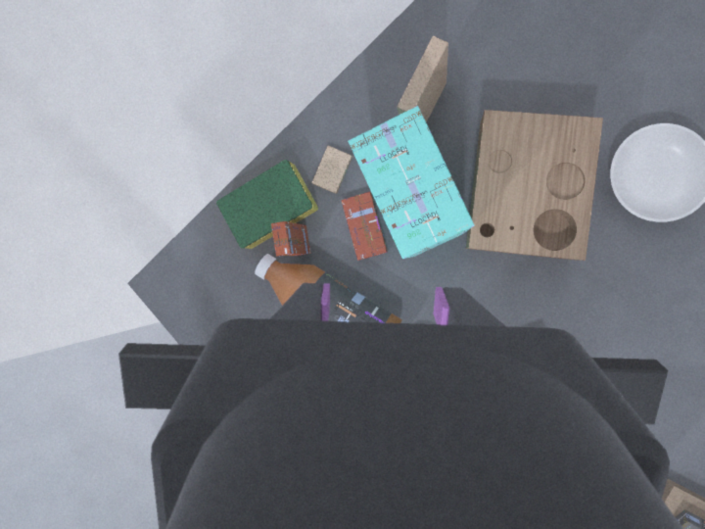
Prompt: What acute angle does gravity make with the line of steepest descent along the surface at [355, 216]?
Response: 90°

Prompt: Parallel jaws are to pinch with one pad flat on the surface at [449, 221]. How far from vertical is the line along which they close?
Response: 0°

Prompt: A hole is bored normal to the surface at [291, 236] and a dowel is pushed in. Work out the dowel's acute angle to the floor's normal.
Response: 89°

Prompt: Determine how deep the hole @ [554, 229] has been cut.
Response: 3cm

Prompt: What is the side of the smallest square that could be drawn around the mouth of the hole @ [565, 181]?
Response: 4cm

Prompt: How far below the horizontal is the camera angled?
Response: 81°

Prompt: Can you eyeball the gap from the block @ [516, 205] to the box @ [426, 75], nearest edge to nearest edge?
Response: 6cm

